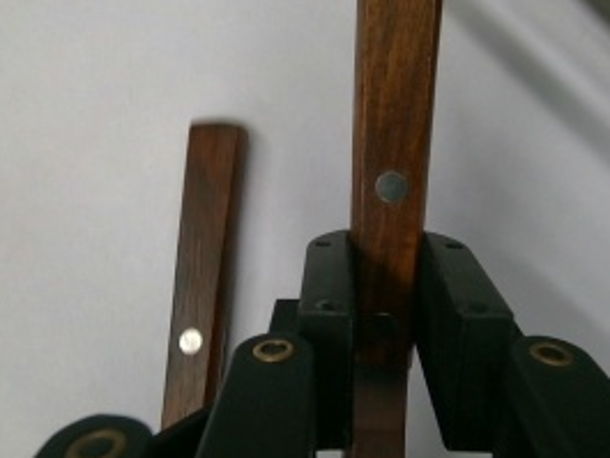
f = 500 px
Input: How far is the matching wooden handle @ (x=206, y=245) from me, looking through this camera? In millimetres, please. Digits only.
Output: 135
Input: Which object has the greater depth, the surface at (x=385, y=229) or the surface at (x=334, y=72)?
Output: surface at (x=334, y=72)
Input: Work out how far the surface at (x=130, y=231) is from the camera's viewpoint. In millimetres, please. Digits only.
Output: 147
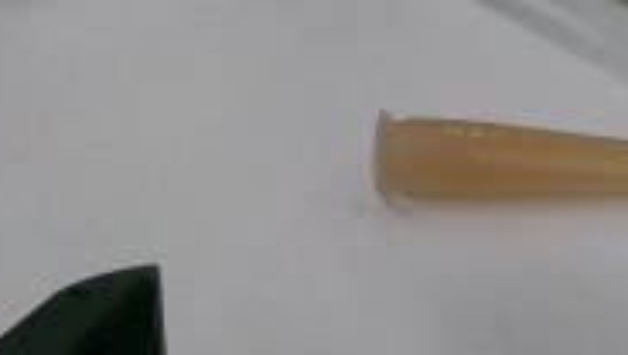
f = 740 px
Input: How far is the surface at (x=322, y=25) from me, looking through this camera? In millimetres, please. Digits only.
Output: 245
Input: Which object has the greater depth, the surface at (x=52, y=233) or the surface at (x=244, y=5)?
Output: surface at (x=244, y=5)
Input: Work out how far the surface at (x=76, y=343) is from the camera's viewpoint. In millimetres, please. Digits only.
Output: 74
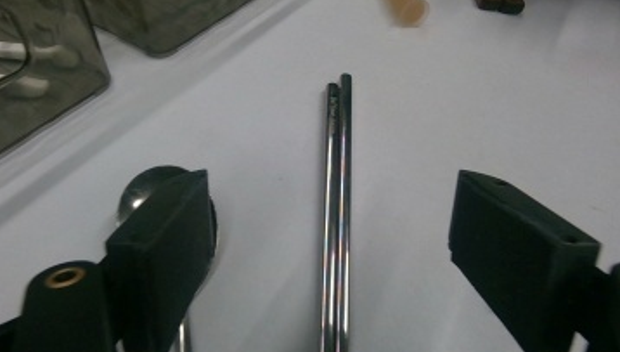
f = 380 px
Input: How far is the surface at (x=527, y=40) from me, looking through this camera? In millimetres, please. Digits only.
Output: 273
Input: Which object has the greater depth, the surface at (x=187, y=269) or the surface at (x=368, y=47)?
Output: surface at (x=368, y=47)
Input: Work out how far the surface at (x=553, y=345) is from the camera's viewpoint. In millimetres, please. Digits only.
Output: 70
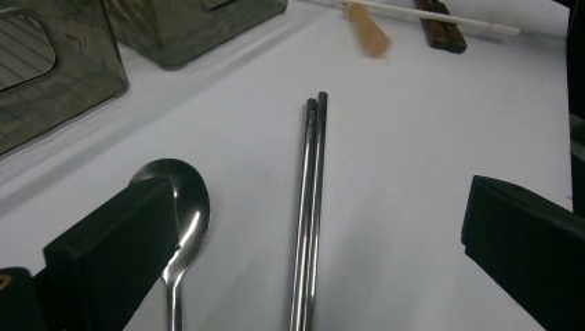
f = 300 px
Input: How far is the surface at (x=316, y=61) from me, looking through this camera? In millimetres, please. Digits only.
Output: 247
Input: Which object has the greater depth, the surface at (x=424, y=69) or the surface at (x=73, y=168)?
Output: surface at (x=424, y=69)
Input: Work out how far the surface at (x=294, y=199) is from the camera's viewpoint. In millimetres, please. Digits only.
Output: 161
